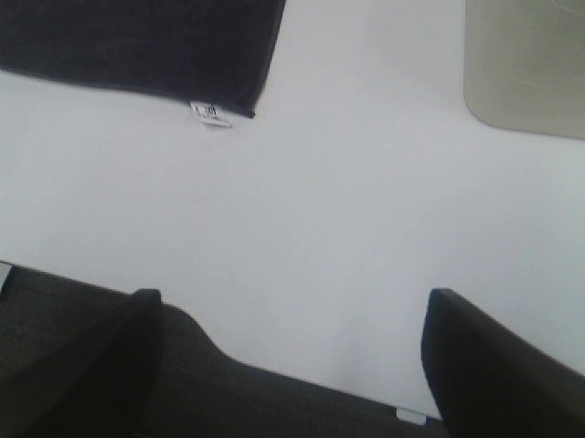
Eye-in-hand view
**Question:** quick q: the point at (558, 109) under 610 mm from the cam? Reply YES or NO.
**Answer:** YES

**Question:** Need depth of the point at (229, 115) from the camera. [mm]
**Answer:** 385

**Question:** The point at (287, 203) is how far from the camera in mm?
**Answer:** 355

**Question:** Along the viewing direction, how far away is the point at (75, 223) in mm?
**Answer:** 354

**Question:** the depth at the point at (423, 135) in mm?
**Answer:** 373

**Question:** Find the distance between the point at (171, 272) and the camera. [mm]
**Answer:** 338

**Question:** In the actual world, the point at (229, 115) is how far from the point at (287, 203) in mm?
**Answer:** 93

**Question:** Compute the depth of the point at (9, 266) in camera coordinates. [mm]
**Answer:** 345

